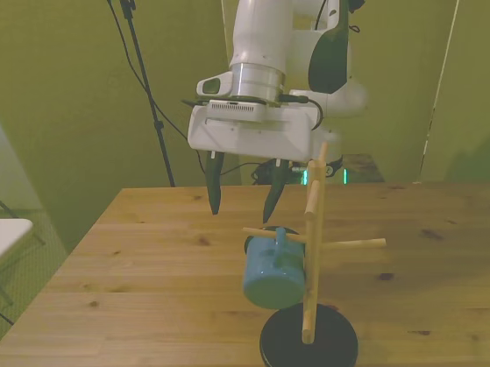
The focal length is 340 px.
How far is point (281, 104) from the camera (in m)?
0.500
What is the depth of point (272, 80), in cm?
49.2
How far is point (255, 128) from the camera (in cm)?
51.2
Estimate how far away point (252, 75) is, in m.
0.483
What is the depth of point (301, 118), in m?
0.489
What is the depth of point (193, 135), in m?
0.543
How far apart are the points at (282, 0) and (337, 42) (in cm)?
10.4
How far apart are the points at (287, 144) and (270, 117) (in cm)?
5.0
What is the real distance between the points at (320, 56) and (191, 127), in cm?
23.0
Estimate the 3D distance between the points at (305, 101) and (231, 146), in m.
0.129
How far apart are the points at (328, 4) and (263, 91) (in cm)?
27.1
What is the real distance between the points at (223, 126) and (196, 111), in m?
0.051
